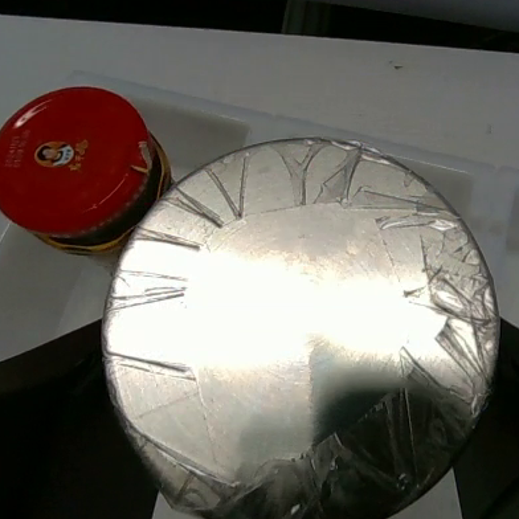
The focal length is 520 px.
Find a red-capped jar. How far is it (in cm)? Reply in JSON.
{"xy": [77, 167], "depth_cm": 20.4}
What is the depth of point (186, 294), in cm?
9.5
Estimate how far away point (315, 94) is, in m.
0.375
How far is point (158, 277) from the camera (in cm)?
9.5
